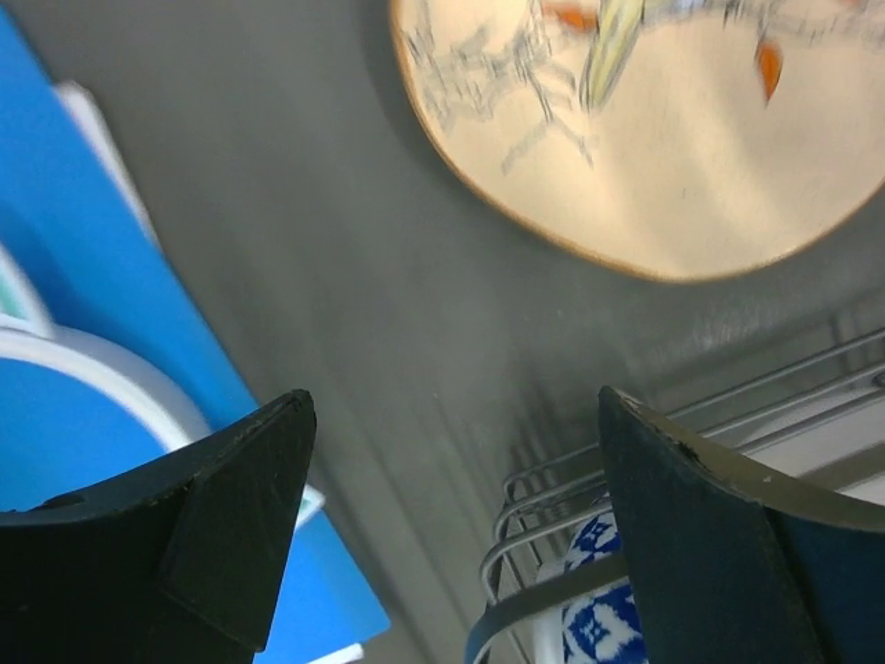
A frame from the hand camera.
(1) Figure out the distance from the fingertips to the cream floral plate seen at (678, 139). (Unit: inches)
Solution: 5.5 in
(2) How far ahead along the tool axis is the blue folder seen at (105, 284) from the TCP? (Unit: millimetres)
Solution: 76 mm
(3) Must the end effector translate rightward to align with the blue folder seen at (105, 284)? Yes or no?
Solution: no
